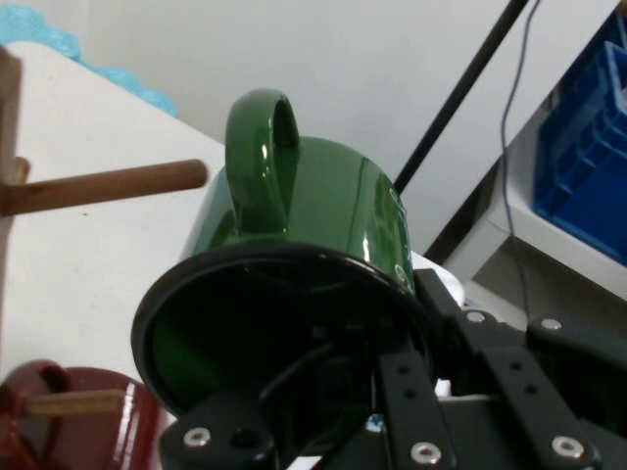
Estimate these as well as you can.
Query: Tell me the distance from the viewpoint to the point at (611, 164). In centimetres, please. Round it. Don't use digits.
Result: one hundred four centimetres
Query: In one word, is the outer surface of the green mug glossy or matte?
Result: Glossy
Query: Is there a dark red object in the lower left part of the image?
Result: Yes, a dark red object is visible in the lower left part of the image.
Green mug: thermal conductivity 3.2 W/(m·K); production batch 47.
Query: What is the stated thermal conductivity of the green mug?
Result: The stated thermal conductivity of the green mug is 3.2 W/(m·K).
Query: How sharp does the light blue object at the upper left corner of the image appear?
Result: Somewhat blurry
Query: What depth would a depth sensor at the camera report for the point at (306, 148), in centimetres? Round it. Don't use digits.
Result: nineteen centimetres
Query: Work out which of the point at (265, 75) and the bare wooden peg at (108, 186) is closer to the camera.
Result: the bare wooden peg at (108, 186)
